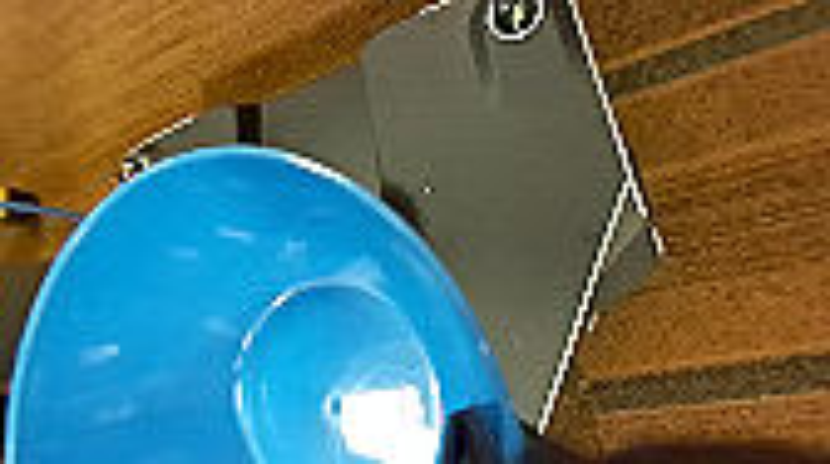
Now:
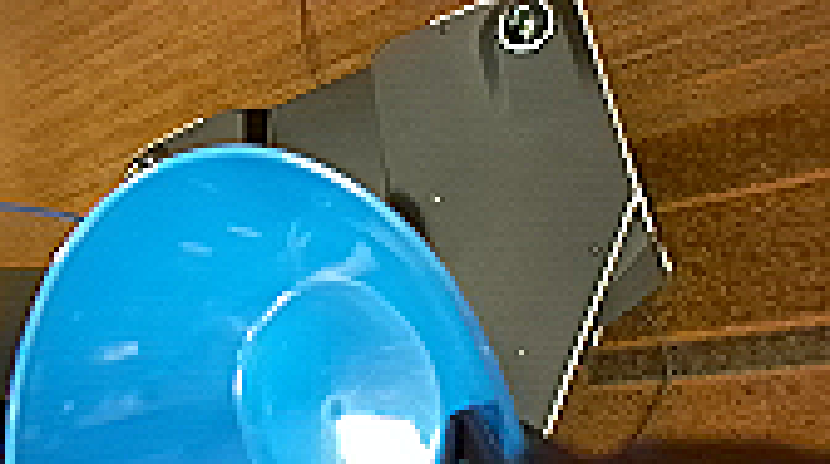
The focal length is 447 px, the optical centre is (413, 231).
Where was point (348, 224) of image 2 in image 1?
moved
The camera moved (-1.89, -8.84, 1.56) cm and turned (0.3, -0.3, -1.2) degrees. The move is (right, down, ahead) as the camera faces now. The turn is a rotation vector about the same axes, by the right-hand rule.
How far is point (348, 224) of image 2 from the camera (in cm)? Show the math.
In image 1: it moved, so can't triangulate
Estimated depth ≈ 15.1 cm
